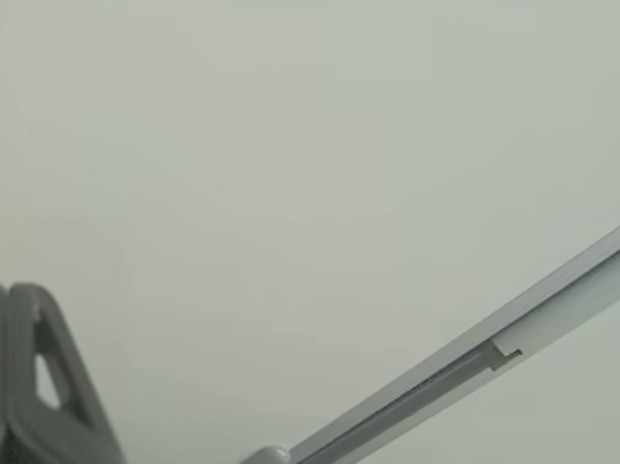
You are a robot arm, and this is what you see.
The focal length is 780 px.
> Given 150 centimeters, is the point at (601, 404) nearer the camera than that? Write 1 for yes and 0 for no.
1
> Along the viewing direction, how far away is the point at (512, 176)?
About 83.7 centimeters
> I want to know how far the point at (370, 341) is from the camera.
About 90.1 centimeters
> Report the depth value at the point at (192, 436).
About 91.6 centimeters
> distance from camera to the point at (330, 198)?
About 79.8 centimeters
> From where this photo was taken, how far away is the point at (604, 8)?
About 77.2 centimeters
